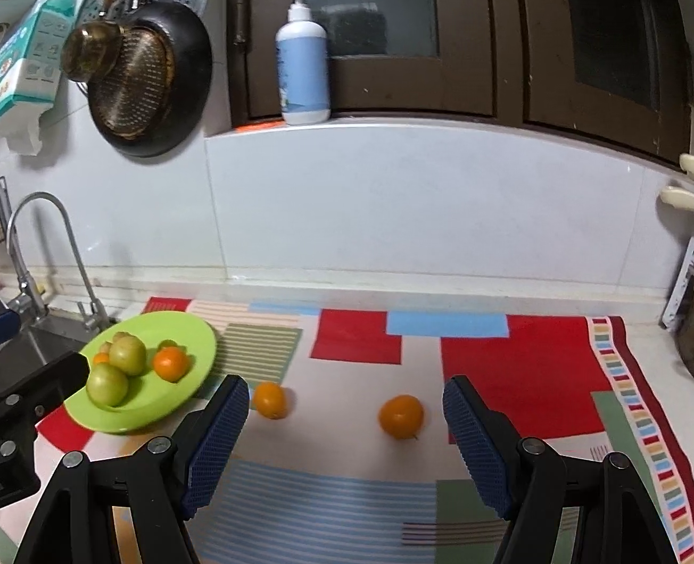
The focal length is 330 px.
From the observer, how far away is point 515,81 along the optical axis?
1.096ft

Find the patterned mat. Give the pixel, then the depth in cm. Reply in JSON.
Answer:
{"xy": [517, 365], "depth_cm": 33.2}

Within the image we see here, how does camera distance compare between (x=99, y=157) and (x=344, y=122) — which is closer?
(x=344, y=122)

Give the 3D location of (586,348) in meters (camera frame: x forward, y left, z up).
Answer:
(0.338, -0.313, -0.085)

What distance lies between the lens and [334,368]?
13.97 inches

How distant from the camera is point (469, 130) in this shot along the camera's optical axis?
0.322 meters

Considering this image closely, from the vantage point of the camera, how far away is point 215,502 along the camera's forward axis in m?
0.208

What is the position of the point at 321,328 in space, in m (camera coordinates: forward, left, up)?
(0.409, 0.032, -0.058)

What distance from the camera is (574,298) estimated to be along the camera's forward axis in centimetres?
37.9

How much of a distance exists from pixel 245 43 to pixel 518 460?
515 mm

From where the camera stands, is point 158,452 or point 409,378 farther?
point 409,378

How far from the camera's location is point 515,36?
11.86 inches

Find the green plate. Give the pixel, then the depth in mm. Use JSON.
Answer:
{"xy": [192, 349], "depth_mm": 367}

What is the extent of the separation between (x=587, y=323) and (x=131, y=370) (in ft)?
1.915

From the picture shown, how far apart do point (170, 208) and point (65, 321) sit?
0.351 metres

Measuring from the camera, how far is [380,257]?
0.415 meters

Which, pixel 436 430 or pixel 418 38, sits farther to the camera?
pixel 418 38

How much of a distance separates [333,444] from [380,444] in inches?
1.64

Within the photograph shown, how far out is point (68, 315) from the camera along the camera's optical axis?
18.78 inches
